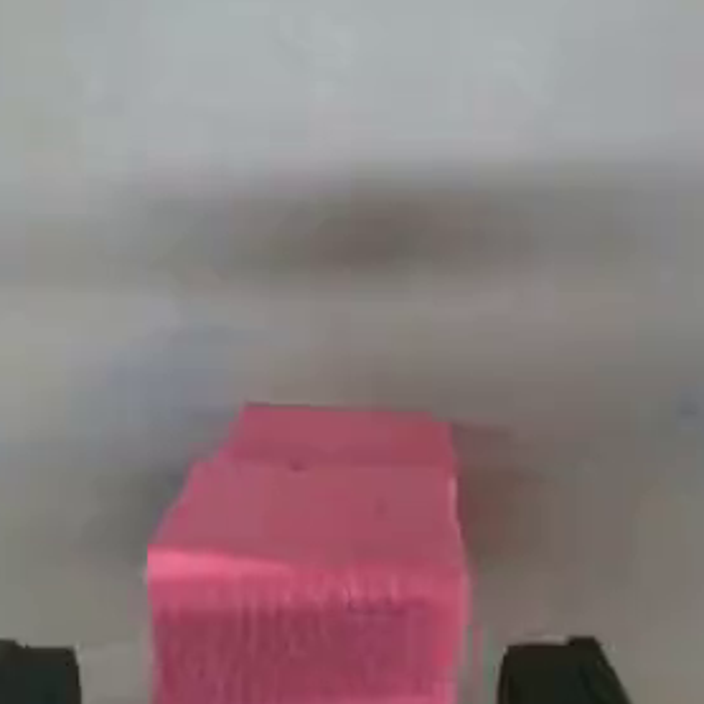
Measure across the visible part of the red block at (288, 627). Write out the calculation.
Actual span ≈ 5.9 cm
Endpoints: (151, 618), (466, 639)
Apparent span = sqrt((466 - 151)^2 + (639 - 618)^2) = 316 px
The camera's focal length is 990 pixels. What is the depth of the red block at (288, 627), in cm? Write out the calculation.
Depth = focal length * actual span / apparent span = 990 * 5.9 / 316 = 18.5 cm
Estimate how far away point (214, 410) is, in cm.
30.3
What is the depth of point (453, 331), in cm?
29.6
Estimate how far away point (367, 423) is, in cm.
28.9
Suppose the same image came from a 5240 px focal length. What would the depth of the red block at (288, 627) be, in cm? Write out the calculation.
Depth = focal length * actual span / apparent span = 5240 * 5.9 / 316 = 97.8 cm
